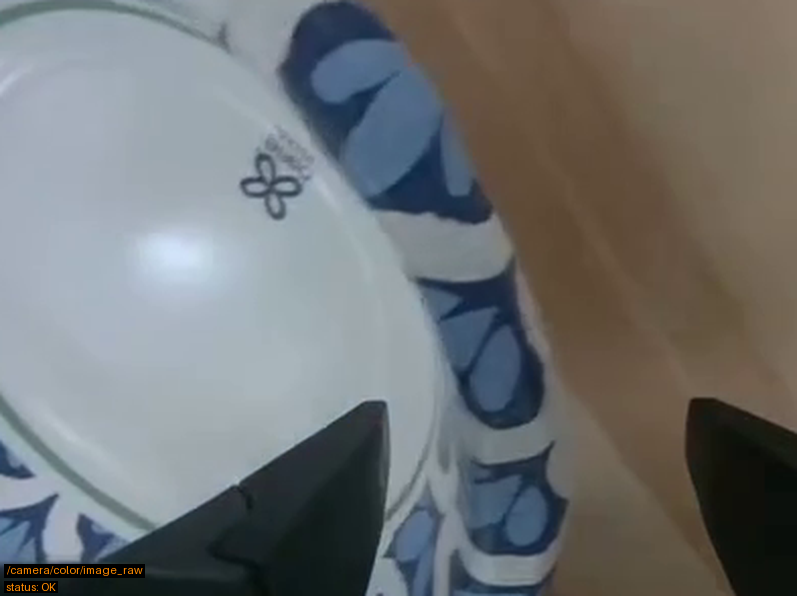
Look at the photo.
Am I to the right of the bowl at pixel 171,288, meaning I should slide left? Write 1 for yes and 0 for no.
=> 1
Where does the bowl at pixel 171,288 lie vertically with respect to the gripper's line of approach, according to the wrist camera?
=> Go 1.0 centimeters up.
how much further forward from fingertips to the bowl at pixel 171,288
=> I'd say 3.9 centimeters.
